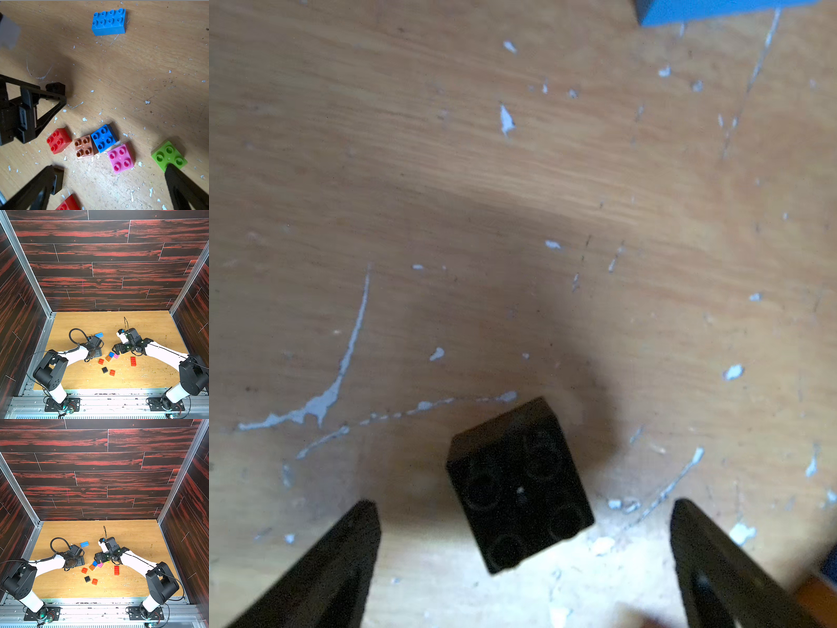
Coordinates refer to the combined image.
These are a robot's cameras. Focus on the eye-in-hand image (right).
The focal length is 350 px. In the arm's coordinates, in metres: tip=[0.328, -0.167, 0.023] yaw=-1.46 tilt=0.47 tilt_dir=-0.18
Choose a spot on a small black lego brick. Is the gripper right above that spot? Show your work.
Small black lego brick: pixel (519, 484)
Spot straight below the gripper: (516, 516)
Gap right in the image ≈ 0.000 m
Gap up in the image ≈ 0.010 m
Image right, in the arm's axes = (cos(yaw), sin(yaw)) = (cos(-1.46), sin(-1.46)) = (0.111, -0.994)
Image up, in the arm's axes = (-sin(yaw), cos(yaw)) = (0.994, 0.111)
Move = gap right * image right + gap up * image up = 0.000 * (0.111, -0.994) + 0.010 * (0.994, 0.111) = (0.010, 0.001) m
New position = tip + move = (0.328, -0.167) + (0.010, 0.001) = (0.338, -0.166) m
Distance to move = sqrt(0.010^2 + 0.001^2) = 0.010 m
Lined up (within 0.02 m)? 0.010 < 0.02, so yes
